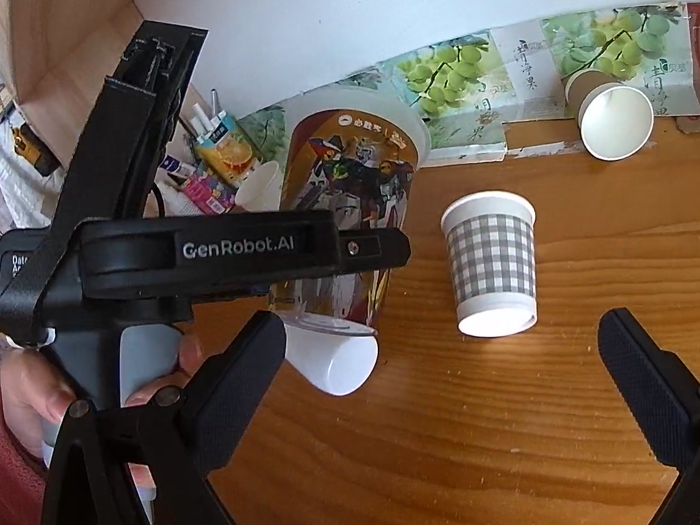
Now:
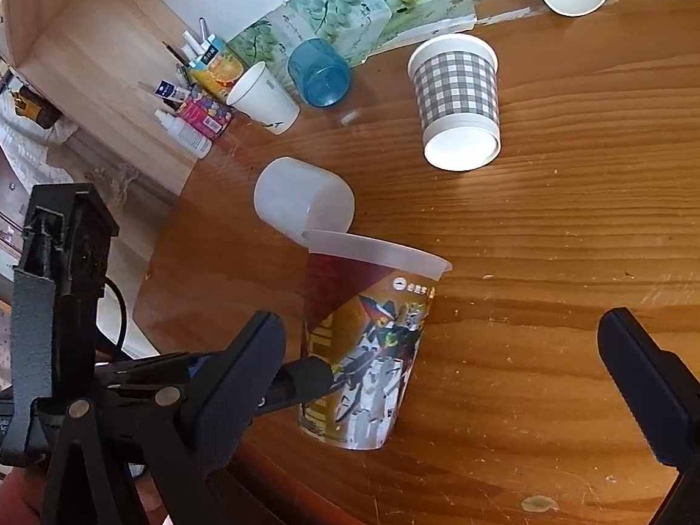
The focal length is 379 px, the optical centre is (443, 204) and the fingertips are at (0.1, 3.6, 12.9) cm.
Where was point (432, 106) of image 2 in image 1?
[472, 279]
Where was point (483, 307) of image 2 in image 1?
[510, 479]
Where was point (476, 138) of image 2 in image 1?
[514, 315]
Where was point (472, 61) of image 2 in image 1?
[514, 227]
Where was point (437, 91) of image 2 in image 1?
[477, 262]
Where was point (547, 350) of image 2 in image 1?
[570, 520]
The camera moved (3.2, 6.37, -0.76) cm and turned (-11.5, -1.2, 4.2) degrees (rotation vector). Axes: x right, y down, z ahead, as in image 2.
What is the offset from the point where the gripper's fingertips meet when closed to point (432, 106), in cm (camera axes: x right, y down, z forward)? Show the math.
Same point in image 1: (472, 279)
Lens distortion: small
Without the rotation = (472, 279) rotated by (11.5, 1.2, -4.2) degrees = (482, 200)
Shift in y = 200 − 106 = 94 px
Pixels from centre = 200 − 204 = -4 px
Depth = (focal length × move down − pixels from centre × move ahead) / shift = (379 × 6.37 − (-4) × (-0.76)) / 94 = (2414.23 − 3.04) / 94 = 2411.19 / 94 = 25.7 cm
Right of the camera ≈ -0.7 cm
Down from the camera ≈ -6.8 cm
Offset = (right, down, depth) − fingertips = (-0.7, -6.8, 25.7) − (0.1, 3.6, 12.9) = (-0.8, -10.4, 12.8) cm
Between the fingers? no
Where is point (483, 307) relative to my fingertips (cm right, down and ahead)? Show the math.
Same point in image 1: (510, 479)
Lens distortion: too large to triangulate
Estimated depth ≈ 22.3 cm
Right of the camera ≈ 2.5 cm
Down from the camera ≈ 6.3 cm
Offset = (right, down, depth) − fingertips = (2.5, 6.3, 22.3) − (0.1, 3.6, 12.9) = (2.4, 2.7, 9.4) cm
Between the fingers? no
